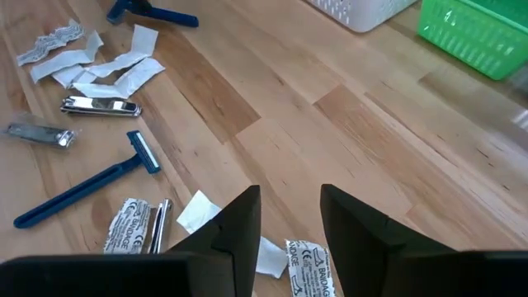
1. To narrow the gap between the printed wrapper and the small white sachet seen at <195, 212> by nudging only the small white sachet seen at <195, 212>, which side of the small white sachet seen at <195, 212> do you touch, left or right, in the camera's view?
left
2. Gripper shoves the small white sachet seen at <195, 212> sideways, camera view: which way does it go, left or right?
left
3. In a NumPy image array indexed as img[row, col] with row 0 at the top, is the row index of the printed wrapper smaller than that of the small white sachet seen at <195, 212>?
no
